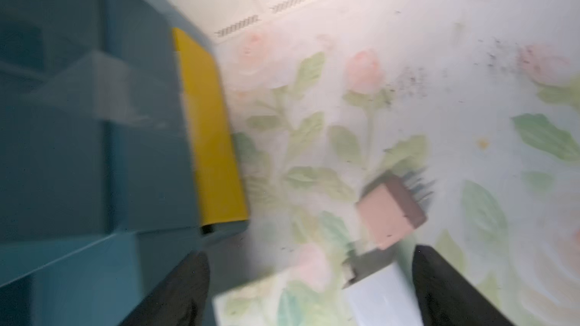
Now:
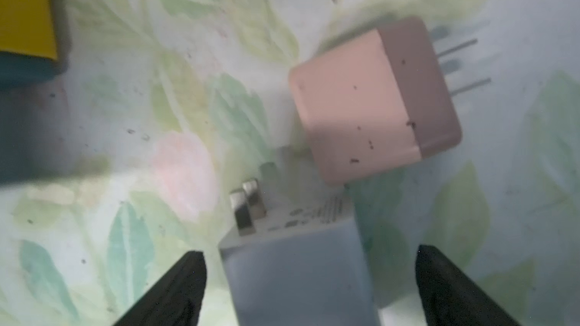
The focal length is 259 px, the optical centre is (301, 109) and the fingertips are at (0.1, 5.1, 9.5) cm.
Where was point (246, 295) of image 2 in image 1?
[360, 310]
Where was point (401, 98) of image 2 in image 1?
[398, 207]
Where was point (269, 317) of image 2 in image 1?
[372, 319]
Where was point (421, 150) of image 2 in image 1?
[412, 226]
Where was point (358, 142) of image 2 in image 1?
[388, 227]
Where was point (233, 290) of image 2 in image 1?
[354, 308]
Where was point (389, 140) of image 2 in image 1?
[399, 224]
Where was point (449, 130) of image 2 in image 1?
[420, 215]
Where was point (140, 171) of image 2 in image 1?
[290, 269]
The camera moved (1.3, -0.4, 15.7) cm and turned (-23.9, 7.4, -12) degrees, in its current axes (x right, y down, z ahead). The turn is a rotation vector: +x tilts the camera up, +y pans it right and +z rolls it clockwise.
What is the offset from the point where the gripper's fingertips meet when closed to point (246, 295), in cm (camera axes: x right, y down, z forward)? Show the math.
In image 1: (360, 310)
Lens distortion: small, but non-square pixels can throw off triangulation
Estimated depth ≈ 8.6 cm
Right of the camera ≈ -1.9 cm
Down from the camera ≈ 5.8 cm
From the fingertips = (right, down, depth) − fingertips = (-1.9, 5.8, 8.6) − (0.1, 5.1, 9.5) = (-2.0, 0.7, -0.9) cm
If I closed now, would that point be between the fingertips? yes
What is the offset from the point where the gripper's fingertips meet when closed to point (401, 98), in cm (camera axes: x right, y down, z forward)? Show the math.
In image 1: (398, 207)
Lens distortion: small, but non-square pixels can throw off triangulation
Estimated depth ≈ 7.7 cm
Right of the camera = (x − centre x) × depth / focal length = (401 − 301) × 7.7 / 259 = 3.0 cm
Down from the camera = (y − centre y) × depth / focal length = (98 − 109) × 7.7 / 259 = -0.3 cm
From the fingertips = (right, down, depth) − fingertips = (3.0, -0.3, 7.7) − (0.1, 5.1, 9.5) = (2.9, -5.4, -1.8) cm
If I closed now, would that point be between the fingertips? no
